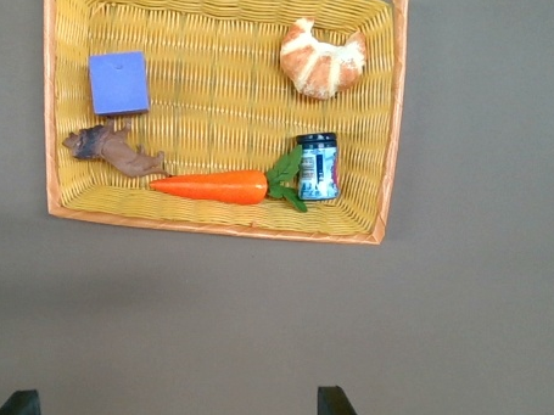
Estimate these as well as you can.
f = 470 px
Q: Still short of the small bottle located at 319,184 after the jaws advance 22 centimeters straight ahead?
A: yes
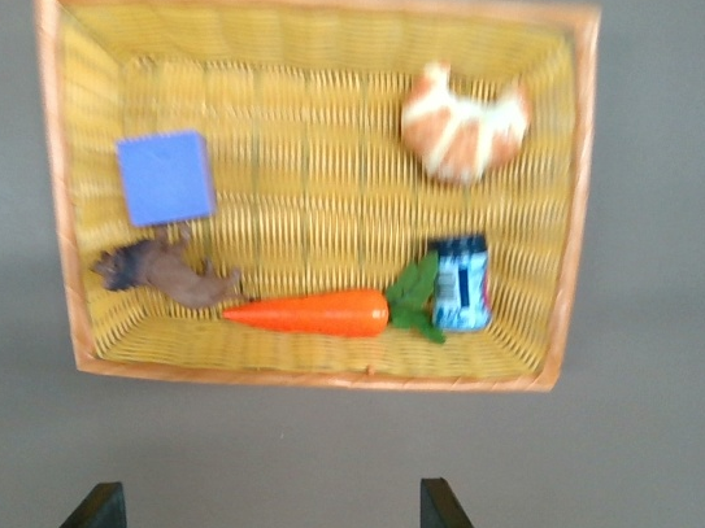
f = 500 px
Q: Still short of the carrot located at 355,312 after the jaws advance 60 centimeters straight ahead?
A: no
